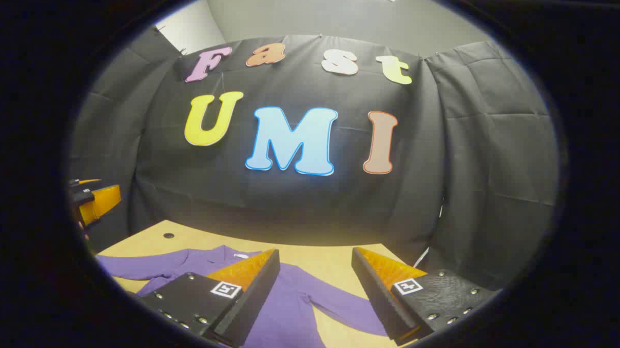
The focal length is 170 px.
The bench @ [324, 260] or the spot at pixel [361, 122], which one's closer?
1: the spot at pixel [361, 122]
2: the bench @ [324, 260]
2
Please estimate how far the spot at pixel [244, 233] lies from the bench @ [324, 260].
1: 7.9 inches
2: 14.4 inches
2
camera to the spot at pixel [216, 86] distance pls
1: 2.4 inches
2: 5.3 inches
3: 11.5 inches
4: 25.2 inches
4
